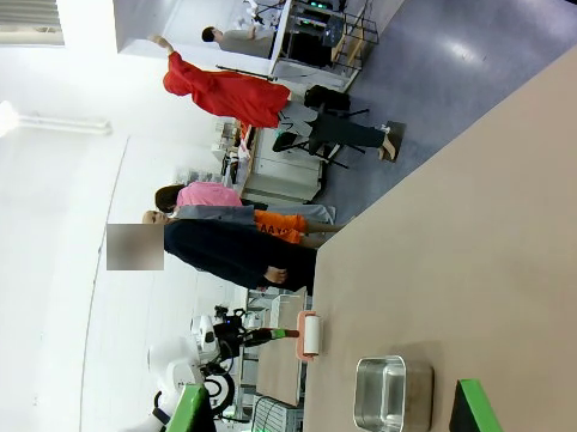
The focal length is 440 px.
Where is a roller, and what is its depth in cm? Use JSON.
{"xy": [309, 323], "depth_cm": 113.8}
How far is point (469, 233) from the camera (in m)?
0.607
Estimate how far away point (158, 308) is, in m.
4.316
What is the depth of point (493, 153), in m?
0.572
